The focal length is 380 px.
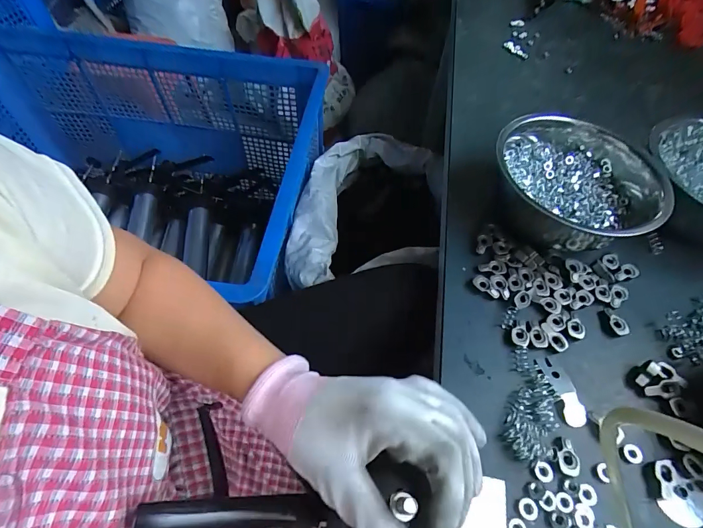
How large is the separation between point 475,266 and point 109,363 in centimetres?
33.8

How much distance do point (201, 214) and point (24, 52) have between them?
500 millimetres

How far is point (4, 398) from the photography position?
16.2 cm

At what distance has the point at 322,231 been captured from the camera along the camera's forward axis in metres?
0.633

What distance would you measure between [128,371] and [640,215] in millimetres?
474

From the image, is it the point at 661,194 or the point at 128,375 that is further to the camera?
the point at 661,194

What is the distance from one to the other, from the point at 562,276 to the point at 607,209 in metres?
0.097

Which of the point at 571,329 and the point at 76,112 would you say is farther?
the point at 76,112

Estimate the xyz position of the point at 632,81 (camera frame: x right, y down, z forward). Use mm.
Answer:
(457, -297, 610)

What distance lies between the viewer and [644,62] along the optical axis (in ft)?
2.125

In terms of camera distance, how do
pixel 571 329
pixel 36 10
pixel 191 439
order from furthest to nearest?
pixel 36 10
pixel 571 329
pixel 191 439

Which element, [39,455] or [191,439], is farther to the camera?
[191,439]

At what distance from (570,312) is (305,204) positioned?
43.9 cm

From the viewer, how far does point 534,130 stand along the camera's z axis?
44.4cm

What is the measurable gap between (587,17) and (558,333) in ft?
2.161

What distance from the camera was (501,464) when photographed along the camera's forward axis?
30.7 centimetres

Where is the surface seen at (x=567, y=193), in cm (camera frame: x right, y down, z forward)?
(24.8, -8.1, 43.2)

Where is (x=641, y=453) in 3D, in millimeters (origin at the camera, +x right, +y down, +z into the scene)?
(243, 159, 315)

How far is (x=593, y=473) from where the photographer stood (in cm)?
30.6

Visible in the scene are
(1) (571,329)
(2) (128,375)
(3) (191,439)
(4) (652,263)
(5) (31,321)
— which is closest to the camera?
(5) (31,321)

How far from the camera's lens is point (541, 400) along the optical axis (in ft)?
1.081

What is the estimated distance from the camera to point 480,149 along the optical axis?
493mm

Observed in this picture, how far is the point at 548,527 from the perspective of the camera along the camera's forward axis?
0.285m
